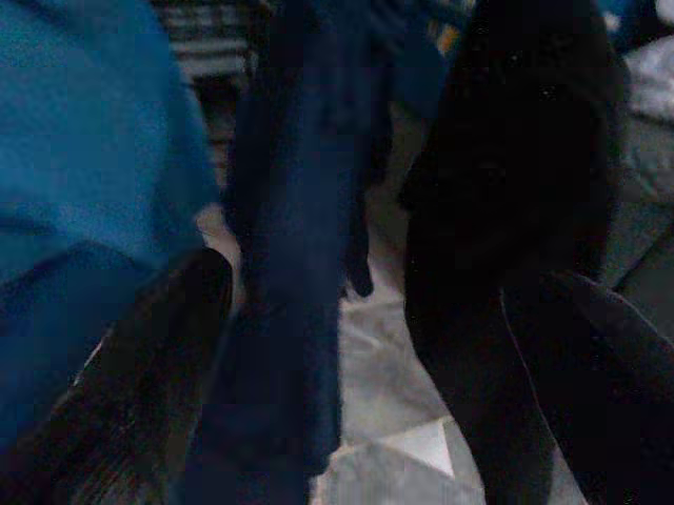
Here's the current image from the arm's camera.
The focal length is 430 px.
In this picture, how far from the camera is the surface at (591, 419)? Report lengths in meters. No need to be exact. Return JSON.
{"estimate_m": 0.07}
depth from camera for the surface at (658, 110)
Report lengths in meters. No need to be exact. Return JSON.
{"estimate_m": 0.55}
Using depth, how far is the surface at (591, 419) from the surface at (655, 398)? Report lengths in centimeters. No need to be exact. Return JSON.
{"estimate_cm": 1}
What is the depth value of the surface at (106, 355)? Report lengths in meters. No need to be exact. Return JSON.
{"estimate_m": 0.06}
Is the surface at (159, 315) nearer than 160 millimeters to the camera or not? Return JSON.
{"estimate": true}
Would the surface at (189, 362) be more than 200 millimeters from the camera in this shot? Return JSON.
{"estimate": false}
